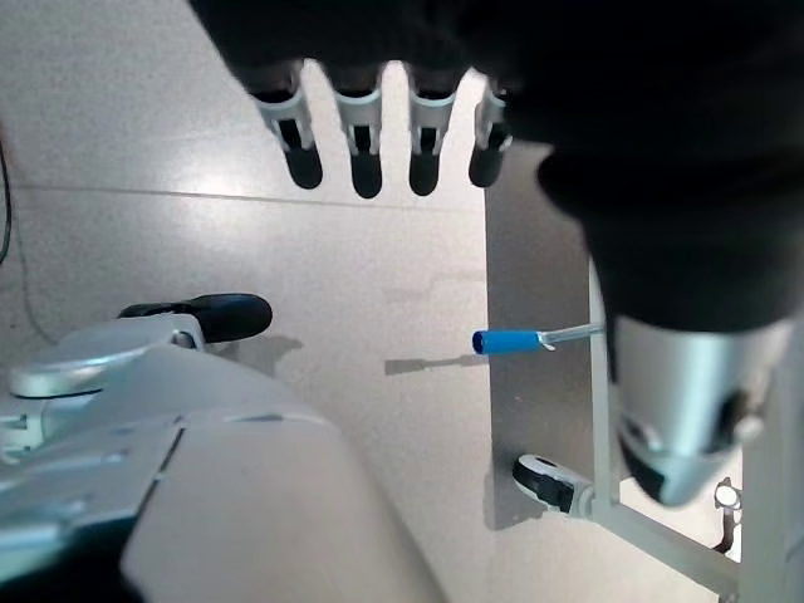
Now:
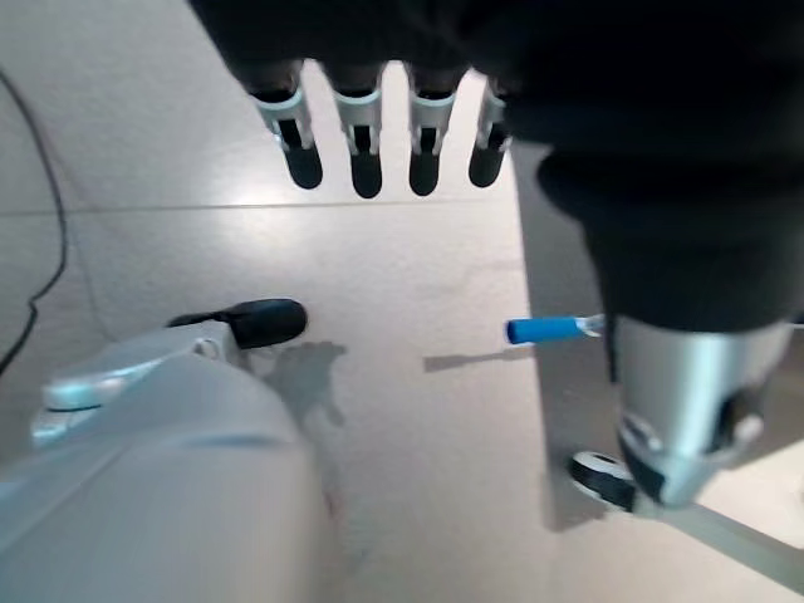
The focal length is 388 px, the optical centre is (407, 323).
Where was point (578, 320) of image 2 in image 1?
[539, 334]
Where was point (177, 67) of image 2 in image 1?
[151, 45]
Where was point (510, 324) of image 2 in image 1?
[477, 333]
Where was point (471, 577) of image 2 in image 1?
[416, 573]
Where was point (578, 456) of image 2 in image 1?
[522, 459]
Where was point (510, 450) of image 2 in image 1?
[461, 452]
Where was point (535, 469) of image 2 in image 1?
[483, 470]
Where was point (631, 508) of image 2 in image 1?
[567, 508]
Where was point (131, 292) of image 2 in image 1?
[84, 275]
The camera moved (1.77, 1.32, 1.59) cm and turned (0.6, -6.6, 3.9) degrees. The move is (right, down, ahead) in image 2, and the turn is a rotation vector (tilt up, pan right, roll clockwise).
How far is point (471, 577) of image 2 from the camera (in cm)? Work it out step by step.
In image 1: (416, 573)
Lens distortion: small
Corrected for the turn = (416, 573) rotated by (-0.6, 6.6, -3.9) degrees = (479, 579)
Parallax in x = 479 - 471 = 8 px, too small to triangulate
Estimated depth: about 73.0 cm
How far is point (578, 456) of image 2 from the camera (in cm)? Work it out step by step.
In image 1: (522, 459)
Lens distortion: small
Corrected for the turn = (522, 459) rotated by (-0.6, 6.6, -3.9) degrees = (583, 460)
Parallax in x = 583 - 578 = 5 px, too small to triangulate
Estimated depth: about 81.8 cm
